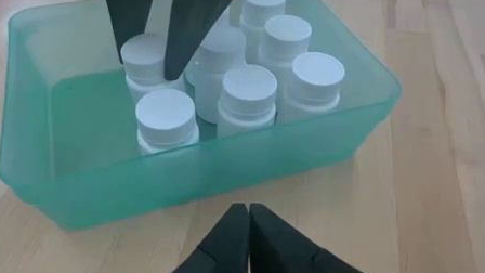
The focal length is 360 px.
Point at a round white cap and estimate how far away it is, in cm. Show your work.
Location: (166, 120)
Opposite edges: (136, 121), (194, 113)
Size in pixels = sqrt((194 - 136)**2 + (121 - 113)**2) = 59 px
Physical size ~ 3.4 cm
Depth = focal length * physical size / size in pixels = 360 * 3.4 / 59 = 20.7 cm
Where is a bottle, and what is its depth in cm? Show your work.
Location: (317, 73)
Opposite edges: (287, 85), (338, 95)
Size in pixels = sqrt((338 - 287)**2 + (95 - 85)**2) = 52 px
Physical size ~ 3.4 cm
Depth = focal length * physical size / size in pixels = 360 * 3.4 / 52 = 23.5 cm
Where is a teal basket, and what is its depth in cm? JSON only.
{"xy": [81, 122], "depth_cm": 30.2}
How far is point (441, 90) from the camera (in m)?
0.332
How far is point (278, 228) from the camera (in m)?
0.091
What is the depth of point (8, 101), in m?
0.226
